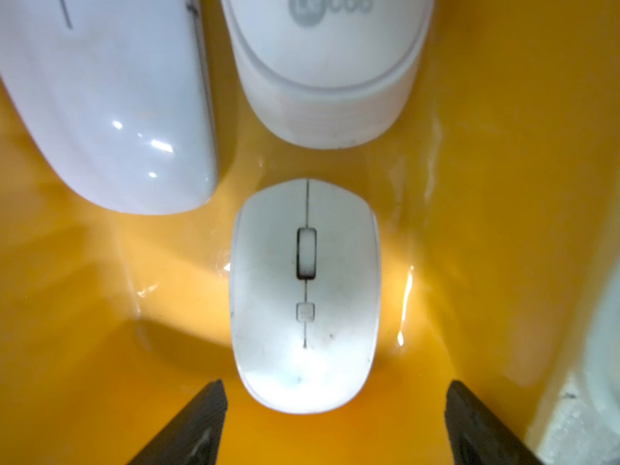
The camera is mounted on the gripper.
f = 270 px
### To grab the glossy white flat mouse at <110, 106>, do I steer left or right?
Confirmed: left.

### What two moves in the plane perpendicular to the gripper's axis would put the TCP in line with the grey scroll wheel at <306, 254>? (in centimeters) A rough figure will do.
To line the gripper up with the grey scroll wheel at <306, 254> in its own frame, it should move 1 centimeter to the left and 4 centimeters up.

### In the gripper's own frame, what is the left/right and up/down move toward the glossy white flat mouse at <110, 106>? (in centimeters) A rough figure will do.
It's 7 centimeters to the left and 8 centimeters up.

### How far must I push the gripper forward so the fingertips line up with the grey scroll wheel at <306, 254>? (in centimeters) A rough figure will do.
2 centimeters from the fingertips.

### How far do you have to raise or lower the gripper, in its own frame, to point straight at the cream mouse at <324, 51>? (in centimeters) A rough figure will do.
The up/down move of the end effector in its own frame that lines it up with the cream mouse at <324, 51> is 10 centimeters up.

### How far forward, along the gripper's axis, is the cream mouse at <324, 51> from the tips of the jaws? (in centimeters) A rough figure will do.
2 centimeters.

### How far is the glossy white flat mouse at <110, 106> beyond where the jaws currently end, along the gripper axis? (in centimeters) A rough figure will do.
3 centimeters in the pointing direction.

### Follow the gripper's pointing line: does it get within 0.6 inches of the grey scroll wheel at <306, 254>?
no

